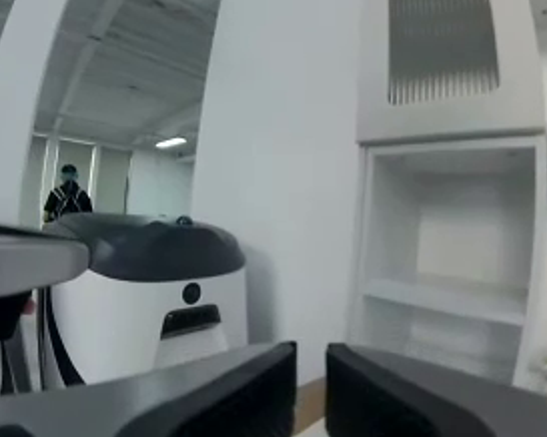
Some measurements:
the spot at pixel (x=129, y=203) z distance from camera: 5918 millimetres
the spot at pixel (x=393, y=241) distance from viewpoint: 562 millimetres
the spot at pixel (x=115, y=363) z distance from camera: 614 millimetres
